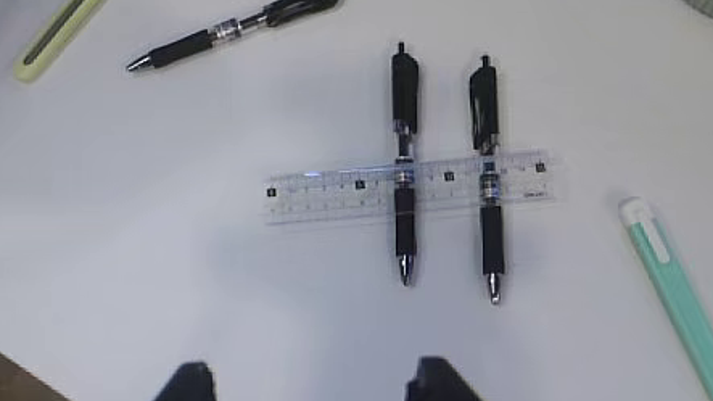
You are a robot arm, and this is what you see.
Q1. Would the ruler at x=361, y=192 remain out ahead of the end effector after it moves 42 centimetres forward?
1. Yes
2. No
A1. 2

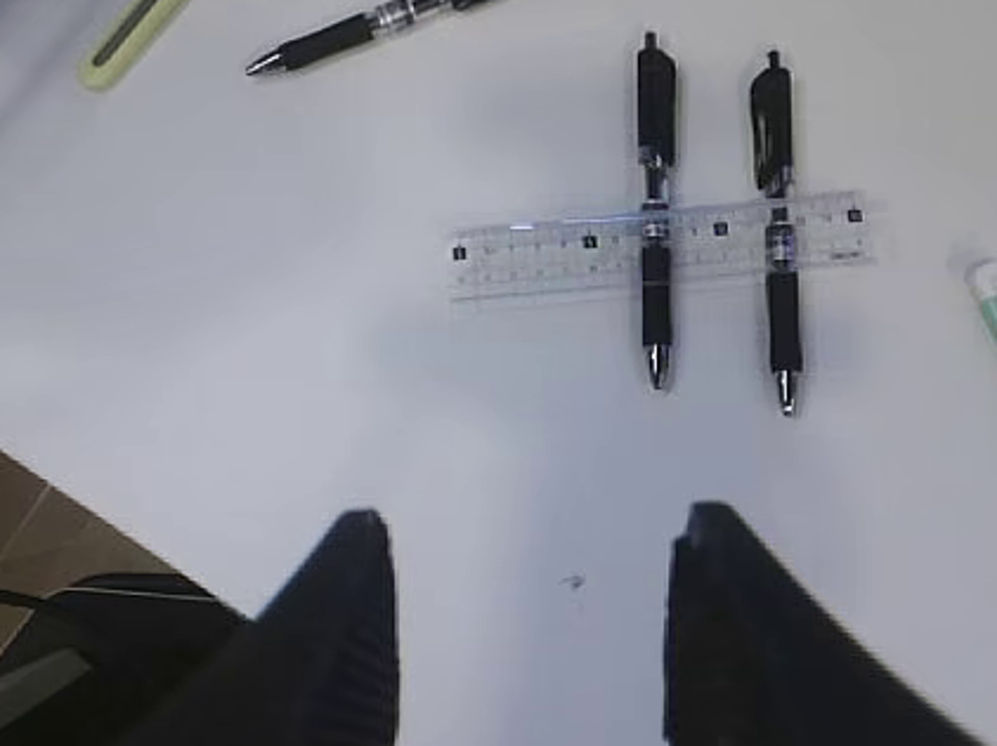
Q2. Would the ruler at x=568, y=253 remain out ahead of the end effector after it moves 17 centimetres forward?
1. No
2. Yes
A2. 2

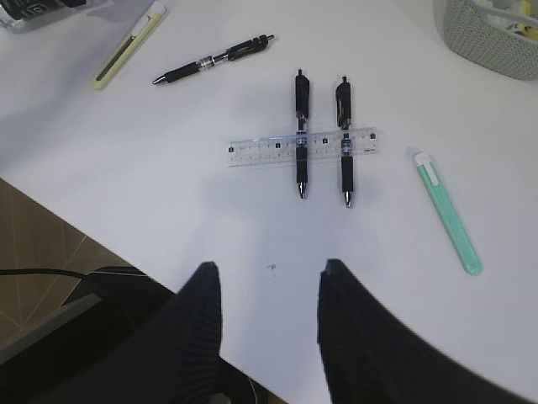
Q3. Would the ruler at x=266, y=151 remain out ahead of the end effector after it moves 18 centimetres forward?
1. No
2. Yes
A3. 2

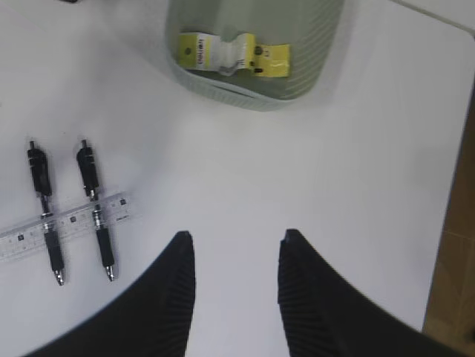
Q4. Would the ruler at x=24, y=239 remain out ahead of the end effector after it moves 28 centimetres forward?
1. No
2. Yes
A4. 1

